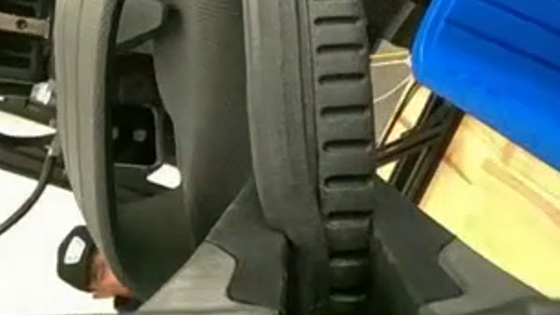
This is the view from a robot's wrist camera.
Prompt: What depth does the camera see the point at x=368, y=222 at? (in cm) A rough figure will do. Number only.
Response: 8

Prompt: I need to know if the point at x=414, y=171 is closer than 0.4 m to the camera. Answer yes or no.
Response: No.

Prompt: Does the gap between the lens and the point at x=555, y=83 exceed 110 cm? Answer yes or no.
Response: No.

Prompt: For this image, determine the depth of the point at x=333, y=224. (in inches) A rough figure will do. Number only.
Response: 3

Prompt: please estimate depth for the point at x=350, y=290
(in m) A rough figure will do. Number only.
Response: 0.09

